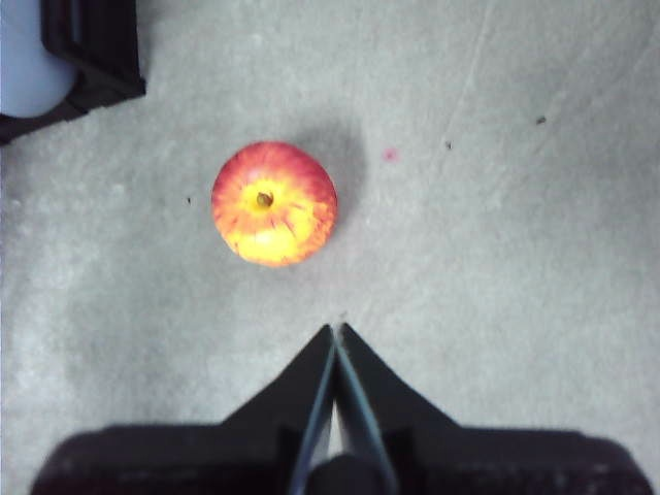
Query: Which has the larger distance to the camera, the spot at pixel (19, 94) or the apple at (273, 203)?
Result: The spot at pixel (19, 94)
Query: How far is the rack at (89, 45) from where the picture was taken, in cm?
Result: 34.7 cm
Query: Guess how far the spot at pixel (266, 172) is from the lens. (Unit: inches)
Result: 10.4 in
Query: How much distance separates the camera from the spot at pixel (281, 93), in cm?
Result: 34.0 cm
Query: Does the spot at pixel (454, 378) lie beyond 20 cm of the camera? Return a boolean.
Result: True
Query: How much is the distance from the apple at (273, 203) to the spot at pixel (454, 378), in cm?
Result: 14.8 cm
